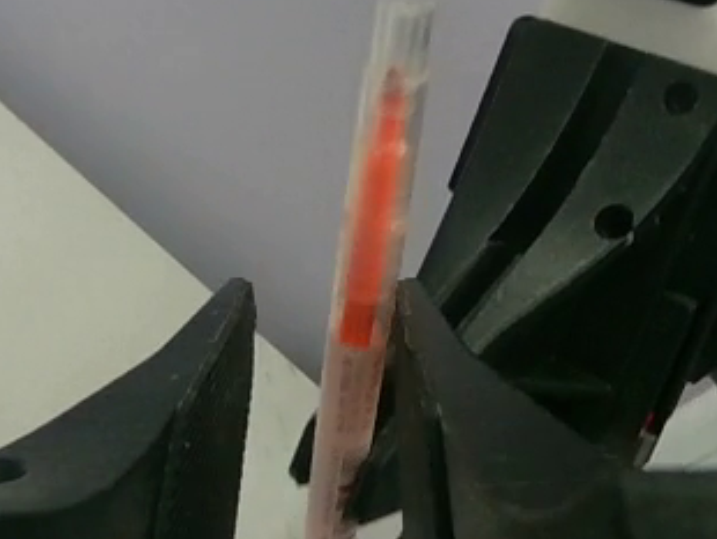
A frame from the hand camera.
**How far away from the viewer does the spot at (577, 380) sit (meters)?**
0.21 m

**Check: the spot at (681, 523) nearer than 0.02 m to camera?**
no

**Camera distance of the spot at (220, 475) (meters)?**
0.11 m

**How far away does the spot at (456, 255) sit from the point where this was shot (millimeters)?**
191 mm

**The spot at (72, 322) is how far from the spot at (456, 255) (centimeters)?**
49 cm

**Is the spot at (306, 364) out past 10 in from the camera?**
yes

